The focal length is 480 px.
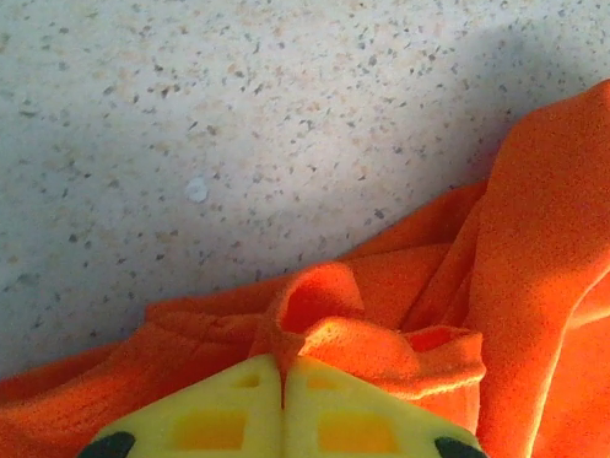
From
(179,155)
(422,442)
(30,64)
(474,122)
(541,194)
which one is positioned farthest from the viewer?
(474,122)

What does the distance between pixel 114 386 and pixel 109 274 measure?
0.03 meters

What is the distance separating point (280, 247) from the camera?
16.9 centimetres

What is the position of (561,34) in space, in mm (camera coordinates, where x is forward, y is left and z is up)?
(227, -121, 91)

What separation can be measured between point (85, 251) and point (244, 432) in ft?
0.31

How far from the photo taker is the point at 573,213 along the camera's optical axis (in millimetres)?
169

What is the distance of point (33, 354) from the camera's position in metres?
0.14

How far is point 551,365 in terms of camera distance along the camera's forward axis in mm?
158

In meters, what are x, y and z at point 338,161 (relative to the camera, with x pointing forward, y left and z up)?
(0.177, -0.012, 0.025)

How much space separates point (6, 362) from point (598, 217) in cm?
18.9

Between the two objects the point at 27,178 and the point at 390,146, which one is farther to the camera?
the point at 390,146

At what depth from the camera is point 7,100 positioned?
125mm

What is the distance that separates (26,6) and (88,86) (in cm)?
2.6

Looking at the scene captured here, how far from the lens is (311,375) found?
3.25 inches

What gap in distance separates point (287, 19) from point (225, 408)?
13.4 centimetres

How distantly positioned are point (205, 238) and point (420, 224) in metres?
0.09

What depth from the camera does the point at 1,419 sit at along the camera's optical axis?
4.96 inches

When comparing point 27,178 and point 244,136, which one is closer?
point 27,178

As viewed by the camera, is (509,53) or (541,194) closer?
(541,194)

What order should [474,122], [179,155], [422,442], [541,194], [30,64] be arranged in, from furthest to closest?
[474,122] → [541,194] → [179,155] → [30,64] → [422,442]

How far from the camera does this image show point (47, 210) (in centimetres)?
13.3

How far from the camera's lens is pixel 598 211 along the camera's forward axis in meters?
0.16

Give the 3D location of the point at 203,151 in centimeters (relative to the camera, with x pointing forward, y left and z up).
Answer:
(15.2, 3.3, 2.5)
